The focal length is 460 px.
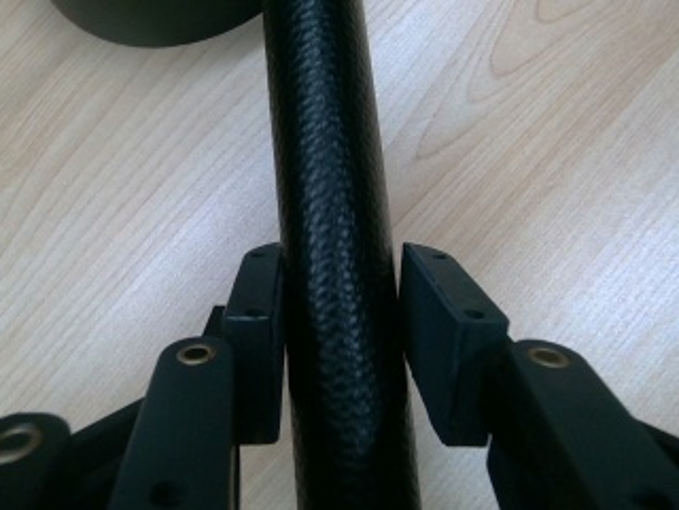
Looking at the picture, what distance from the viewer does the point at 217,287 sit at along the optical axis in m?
0.176

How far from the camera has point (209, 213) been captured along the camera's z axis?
182 mm

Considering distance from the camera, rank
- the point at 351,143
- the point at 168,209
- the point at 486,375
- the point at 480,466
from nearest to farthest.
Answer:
the point at 486,375 < the point at 351,143 < the point at 480,466 < the point at 168,209

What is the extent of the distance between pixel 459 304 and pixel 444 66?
0.460 ft

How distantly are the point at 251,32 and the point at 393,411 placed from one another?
174 mm

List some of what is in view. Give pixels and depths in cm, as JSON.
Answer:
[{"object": "black leather case", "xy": [332, 245], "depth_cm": 9.2}]

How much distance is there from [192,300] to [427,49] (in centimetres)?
13.9

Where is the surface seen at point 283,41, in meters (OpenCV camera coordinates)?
(-0.013, -0.050, 0.107)

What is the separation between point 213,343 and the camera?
7.3 centimetres

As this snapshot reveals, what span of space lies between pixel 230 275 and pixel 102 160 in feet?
0.253

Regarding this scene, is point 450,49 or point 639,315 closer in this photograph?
point 639,315

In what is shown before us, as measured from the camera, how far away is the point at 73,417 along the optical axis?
16.8cm

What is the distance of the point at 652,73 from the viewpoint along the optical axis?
0.185 m

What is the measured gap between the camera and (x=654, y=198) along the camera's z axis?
17.5 centimetres

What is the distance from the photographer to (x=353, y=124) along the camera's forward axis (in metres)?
0.099

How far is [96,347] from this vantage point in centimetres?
17.2

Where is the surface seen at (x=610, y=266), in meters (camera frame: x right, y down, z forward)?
(0.095, 0.004, 0.171)

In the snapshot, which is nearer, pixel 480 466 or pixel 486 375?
pixel 486 375
